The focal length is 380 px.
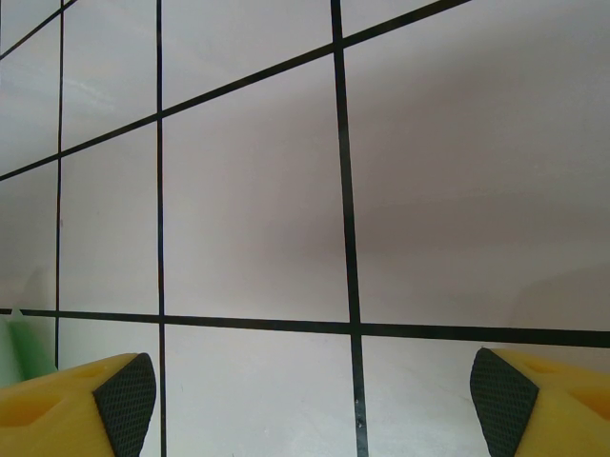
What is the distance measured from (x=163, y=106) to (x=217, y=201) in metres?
0.064

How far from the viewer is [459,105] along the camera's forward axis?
11.2 cm

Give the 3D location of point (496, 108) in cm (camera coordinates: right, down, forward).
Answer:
(5.5, -3.6, 10.7)

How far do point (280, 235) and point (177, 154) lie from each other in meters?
0.072

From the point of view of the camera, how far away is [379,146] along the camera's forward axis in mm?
125

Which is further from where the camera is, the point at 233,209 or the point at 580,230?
the point at 233,209

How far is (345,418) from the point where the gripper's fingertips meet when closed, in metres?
0.044

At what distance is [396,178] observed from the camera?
121 mm

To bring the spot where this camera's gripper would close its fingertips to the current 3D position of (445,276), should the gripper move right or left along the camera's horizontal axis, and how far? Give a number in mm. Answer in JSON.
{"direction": "right", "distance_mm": 40}

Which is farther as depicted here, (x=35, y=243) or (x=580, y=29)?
(x=35, y=243)

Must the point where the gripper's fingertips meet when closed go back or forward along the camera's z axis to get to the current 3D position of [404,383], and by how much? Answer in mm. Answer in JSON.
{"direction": "forward", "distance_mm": 23}

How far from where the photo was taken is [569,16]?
9.9 centimetres

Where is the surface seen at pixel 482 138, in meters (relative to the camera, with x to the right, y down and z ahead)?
(0.051, -0.027, 0.108)

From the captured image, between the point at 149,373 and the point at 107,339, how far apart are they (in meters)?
0.129

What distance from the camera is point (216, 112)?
0.166 meters

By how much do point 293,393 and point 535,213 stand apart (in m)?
0.099

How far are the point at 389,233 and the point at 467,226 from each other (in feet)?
0.078

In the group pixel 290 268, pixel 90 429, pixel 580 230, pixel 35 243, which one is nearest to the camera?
pixel 90 429

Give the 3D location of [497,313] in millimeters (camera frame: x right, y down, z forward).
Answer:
(53, 22, 104)

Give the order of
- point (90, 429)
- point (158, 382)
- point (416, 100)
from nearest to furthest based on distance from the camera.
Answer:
point (90, 429), point (416, 100), point (158, 382)

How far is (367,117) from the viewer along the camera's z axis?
12.7cm

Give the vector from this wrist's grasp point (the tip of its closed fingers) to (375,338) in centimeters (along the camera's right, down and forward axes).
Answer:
(2.1, 0.0, 2.9)

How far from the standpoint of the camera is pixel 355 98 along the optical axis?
130 mm

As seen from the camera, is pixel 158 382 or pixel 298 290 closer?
pixel 298 290

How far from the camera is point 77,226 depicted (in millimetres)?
222

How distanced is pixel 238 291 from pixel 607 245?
12.0 cm

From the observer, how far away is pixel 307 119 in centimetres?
14.0
